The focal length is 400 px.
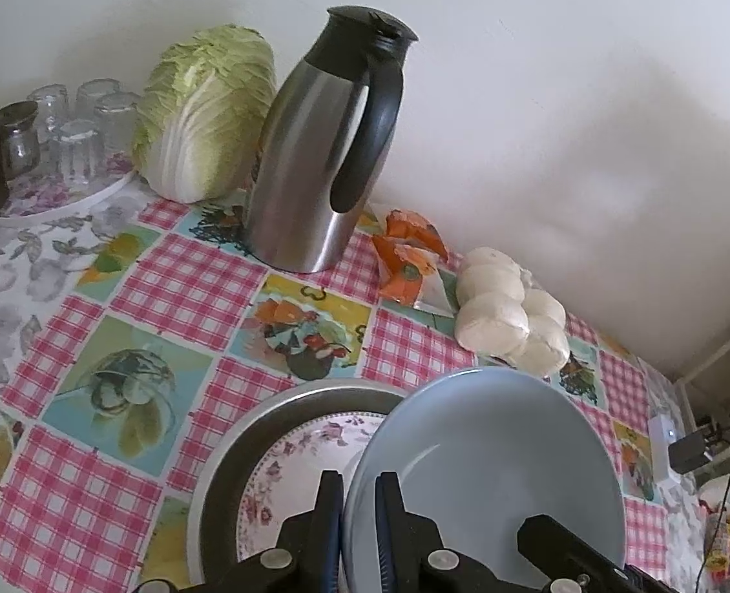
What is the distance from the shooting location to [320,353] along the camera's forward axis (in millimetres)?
362

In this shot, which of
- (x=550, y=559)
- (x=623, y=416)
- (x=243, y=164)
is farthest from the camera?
(x=623, y=416)

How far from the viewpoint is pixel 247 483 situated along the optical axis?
206 millimetres

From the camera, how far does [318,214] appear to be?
0.38 metres

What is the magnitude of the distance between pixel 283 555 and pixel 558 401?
0.11 meters

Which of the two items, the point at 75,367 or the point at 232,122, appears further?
the point at 232,122

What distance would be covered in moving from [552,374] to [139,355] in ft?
1.57

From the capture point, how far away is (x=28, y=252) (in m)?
0.32

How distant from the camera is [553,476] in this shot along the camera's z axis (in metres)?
0.14

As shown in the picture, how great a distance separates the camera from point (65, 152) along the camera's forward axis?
13.25 inches

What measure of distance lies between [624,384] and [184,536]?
63.9 cm

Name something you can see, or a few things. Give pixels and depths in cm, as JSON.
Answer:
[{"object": "bench", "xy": [46, 484], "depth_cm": 19.5}, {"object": "pale blue bowl", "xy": [491, 484], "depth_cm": 14.1}]

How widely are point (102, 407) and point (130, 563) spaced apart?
123 mm

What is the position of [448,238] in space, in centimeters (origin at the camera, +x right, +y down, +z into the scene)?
(12.6, -9.1, 59.7)

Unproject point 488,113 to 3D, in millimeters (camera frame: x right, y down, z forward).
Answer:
(158, -247, 466)

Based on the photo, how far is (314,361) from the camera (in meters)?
0.35

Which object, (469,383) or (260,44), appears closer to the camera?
(469,383)

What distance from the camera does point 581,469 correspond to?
13.1 centimetres
